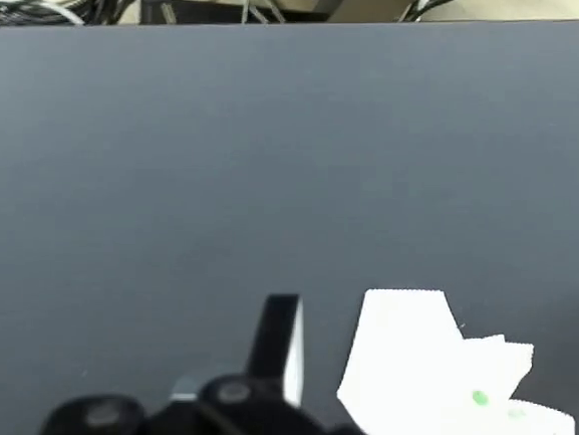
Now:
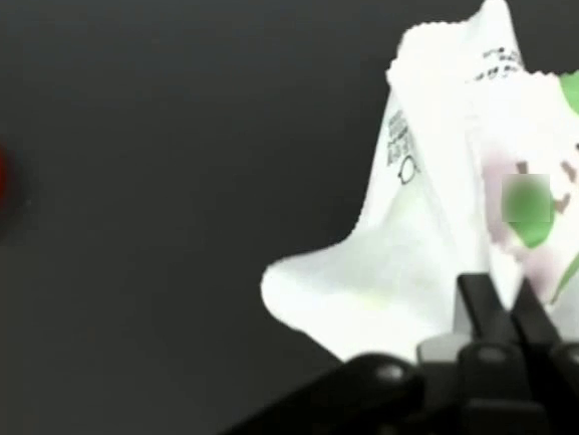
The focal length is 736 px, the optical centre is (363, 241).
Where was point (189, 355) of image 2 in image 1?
out of view
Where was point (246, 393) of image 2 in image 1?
out of view
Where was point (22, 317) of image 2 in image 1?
out of view
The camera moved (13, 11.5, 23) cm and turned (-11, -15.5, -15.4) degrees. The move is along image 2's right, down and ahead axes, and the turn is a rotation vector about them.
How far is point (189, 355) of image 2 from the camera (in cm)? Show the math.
Same point in image 1: out of view, so can't triangulate
Depth by eye ≈ 33.1 cm
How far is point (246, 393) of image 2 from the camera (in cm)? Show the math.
Same point in image 1: out of view, so can't triangulate
Depth by eye ≈ 33.4 cm
